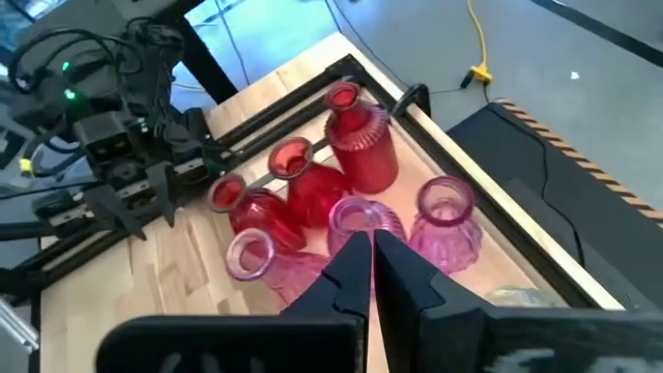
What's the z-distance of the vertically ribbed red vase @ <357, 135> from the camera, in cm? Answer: 29 centimeters.
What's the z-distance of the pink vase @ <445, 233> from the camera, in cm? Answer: 24 centimeters.
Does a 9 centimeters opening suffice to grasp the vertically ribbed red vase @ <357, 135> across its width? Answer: Yep.
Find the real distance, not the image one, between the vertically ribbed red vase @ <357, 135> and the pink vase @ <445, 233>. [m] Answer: 0.11 meters.
